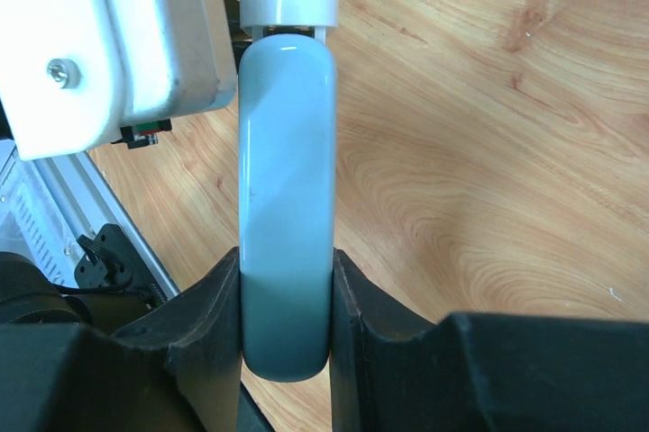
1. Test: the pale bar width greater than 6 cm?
No.
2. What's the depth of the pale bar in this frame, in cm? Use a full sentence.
The z-distance from the camera to the pale bar is 11.1 cm.
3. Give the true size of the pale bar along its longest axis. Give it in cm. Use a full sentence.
Lengthwise, the pale bar comes in at around 10.1 cm.
